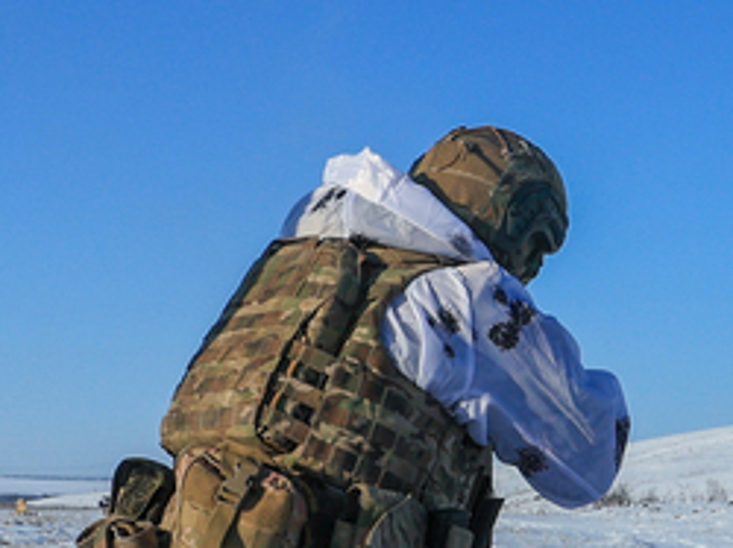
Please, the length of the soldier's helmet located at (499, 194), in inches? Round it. 11 in
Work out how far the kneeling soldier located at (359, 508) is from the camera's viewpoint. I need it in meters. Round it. 2.55 m
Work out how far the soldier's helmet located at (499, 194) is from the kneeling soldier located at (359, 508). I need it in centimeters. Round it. 61 cm
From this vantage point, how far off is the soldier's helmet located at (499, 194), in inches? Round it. 111 in
